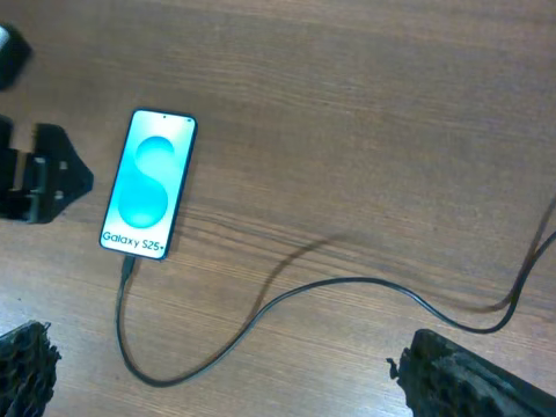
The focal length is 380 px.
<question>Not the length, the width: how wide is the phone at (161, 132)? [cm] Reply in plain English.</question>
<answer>From the image, the width of the phone at (161, 132) is estimated at 7.4 cm.</answer>
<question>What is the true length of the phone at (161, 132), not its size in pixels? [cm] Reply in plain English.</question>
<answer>The real-world length of the phone at (161, 132) comes to approximately 15.9 cm.</answer>
